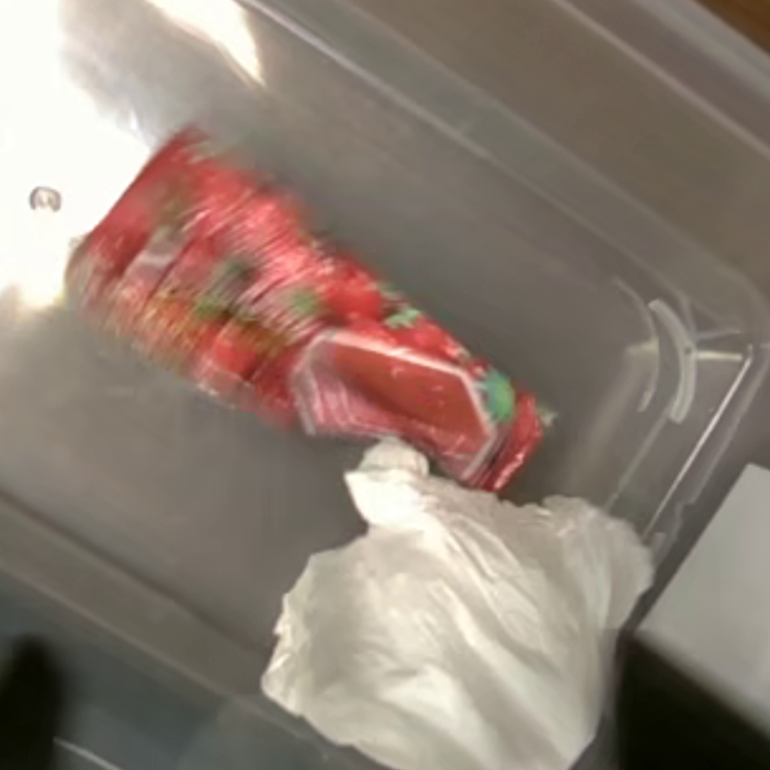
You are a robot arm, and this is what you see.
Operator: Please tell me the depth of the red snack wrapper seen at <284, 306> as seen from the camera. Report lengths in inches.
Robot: 9.0 in
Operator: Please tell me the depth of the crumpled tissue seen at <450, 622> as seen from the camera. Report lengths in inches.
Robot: 8.0 in
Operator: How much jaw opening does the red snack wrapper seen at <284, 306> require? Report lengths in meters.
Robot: 0.050 m
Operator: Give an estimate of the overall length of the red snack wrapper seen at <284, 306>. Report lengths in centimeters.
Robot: 13.8 cm
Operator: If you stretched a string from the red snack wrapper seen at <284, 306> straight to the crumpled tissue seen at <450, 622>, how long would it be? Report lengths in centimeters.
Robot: 9.5 cm
